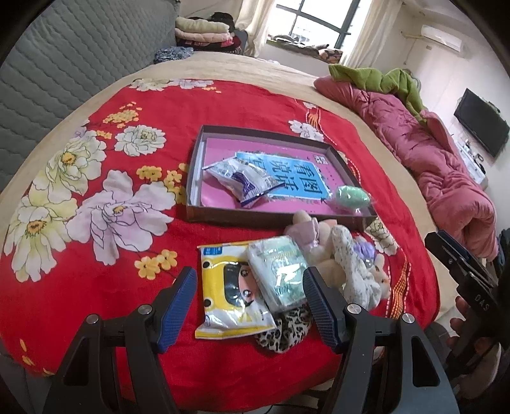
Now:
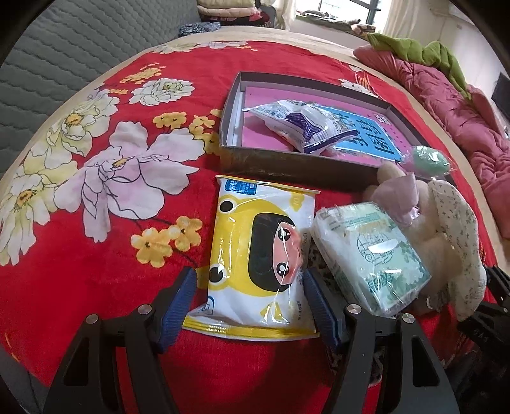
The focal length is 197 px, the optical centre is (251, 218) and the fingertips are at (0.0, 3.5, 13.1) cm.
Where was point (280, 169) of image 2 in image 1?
[225, 218]
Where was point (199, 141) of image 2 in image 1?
[171, 193]
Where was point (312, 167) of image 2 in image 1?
[246, 216]
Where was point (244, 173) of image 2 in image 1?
[201, 220]
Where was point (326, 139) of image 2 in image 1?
[258, 194]
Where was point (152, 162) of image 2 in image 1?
[143, 212]
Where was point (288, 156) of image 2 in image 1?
[229, 211]
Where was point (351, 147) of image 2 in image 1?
[282, 193]
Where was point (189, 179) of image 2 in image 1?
[168, 226]
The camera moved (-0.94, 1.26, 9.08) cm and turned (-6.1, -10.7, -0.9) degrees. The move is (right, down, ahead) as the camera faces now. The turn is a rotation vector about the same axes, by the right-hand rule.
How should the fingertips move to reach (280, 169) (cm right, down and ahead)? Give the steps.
Match in image 1: (225, 218)
Lens distortion: small
With the camera's turn undone = (225, 218) rotated by (6.1, 10.7, 0.9) degrees = (262, 197)
Parallax in y = 197 − 169 = 28 px
Pixels from centre = 197 − 218 = -21 px
Depth = (focal length × move down − pixels from centre × move ahead) ÷ parallax = (197 × 1.26 − (-21) × 9.08) ÷ 28 = (248.22 − (-190.68)) ÷ 28 = 438.9 ÷ 28 = 15.7 cm
Right of the camera = (x − centre x) × depth ÷ focal length = (280 − 251) × 15.7 ÷ 197 = 2.3 cm
Down from the camera = (y − centre y) × depth ÷ focal length = (169 − 218) × 15.7 ÷ 197 = -3.9 cm
Offset = (right, down, depth) − fingertips = (2.3, -3.9, 15.7) − (0.0, 3.5, 13.1) = (2.3, -7.4, 2.6) cm
Between the fingers? no
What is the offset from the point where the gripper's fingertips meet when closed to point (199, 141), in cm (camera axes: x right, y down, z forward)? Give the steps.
Match in image 1: (171, 193)
Lens distortion: too large to triangulate
Estimated depth ≈ 18.1 cm
Right of the camera ≈ -5.2 cm
Down from the camera ≈ -7.6 cm
Offset = (right, down, depth) − fingertips = (-5.2, -7.6, 18.1) − (0.0, 3.5, 13.1) = (-5.2, -11.1, 5.0) cm
Between the fingers? no
